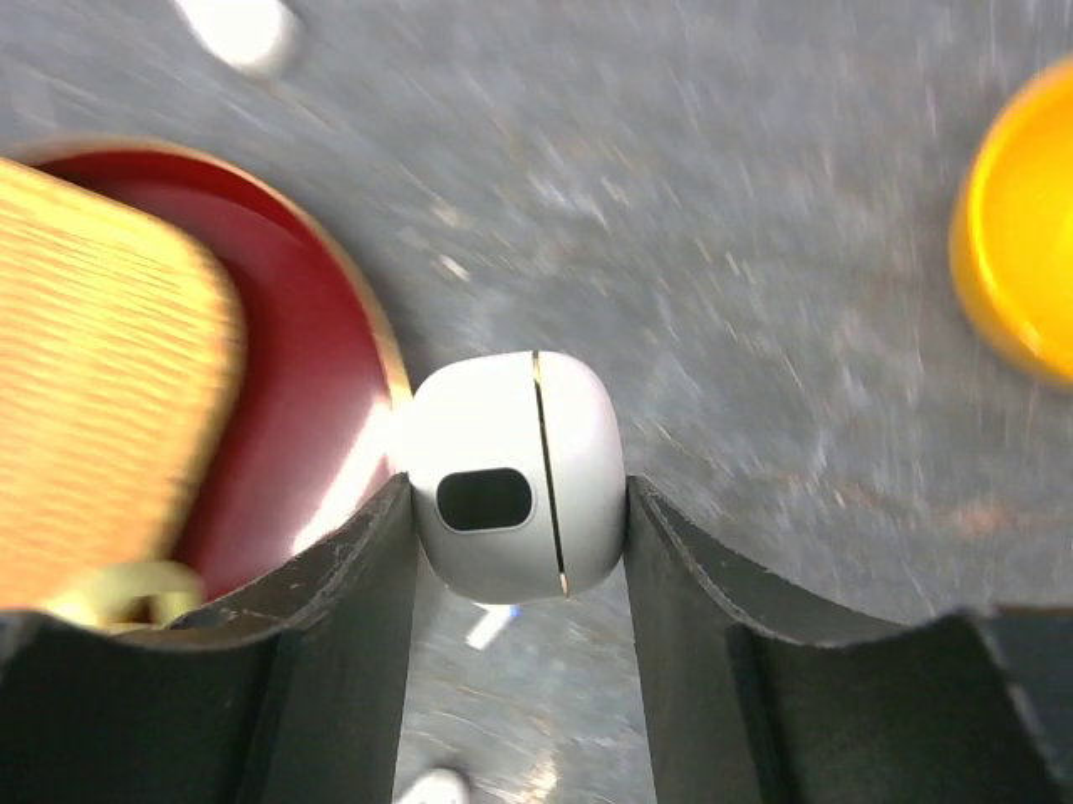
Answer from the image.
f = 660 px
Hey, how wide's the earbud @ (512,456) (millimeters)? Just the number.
43

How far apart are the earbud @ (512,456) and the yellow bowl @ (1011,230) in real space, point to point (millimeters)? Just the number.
228

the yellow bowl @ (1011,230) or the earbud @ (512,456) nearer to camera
earbud

